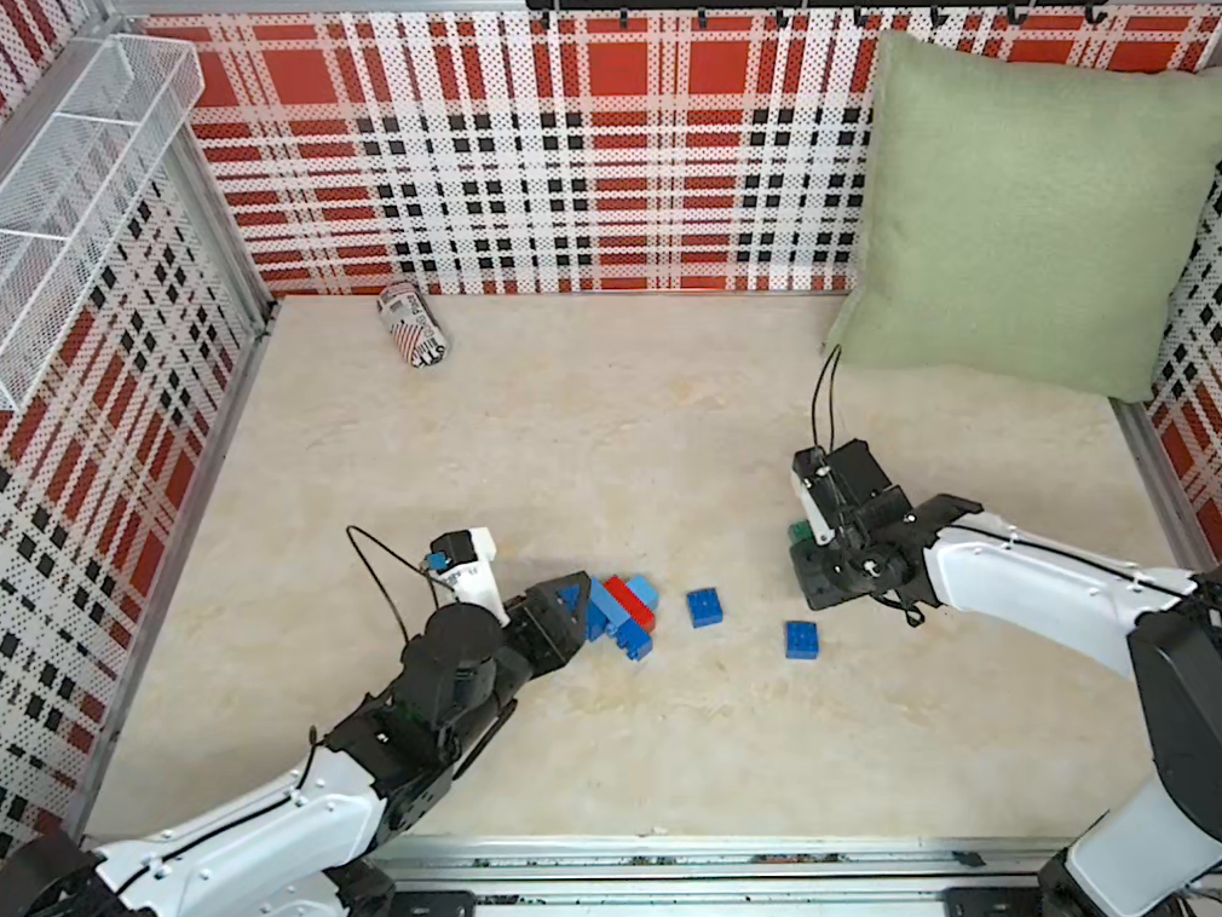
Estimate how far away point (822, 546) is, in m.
0.843
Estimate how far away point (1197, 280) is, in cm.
106.2
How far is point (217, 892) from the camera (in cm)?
48.1
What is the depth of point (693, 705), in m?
0.885
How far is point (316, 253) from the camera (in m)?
1.224
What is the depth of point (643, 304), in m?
1.258
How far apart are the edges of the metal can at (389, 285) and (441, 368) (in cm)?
15.6
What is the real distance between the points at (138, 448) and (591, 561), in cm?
52.5
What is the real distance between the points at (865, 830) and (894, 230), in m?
0.638
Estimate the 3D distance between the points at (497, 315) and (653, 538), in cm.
43.5
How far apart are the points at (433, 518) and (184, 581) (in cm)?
27.3
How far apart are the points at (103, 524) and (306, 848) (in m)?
0.546
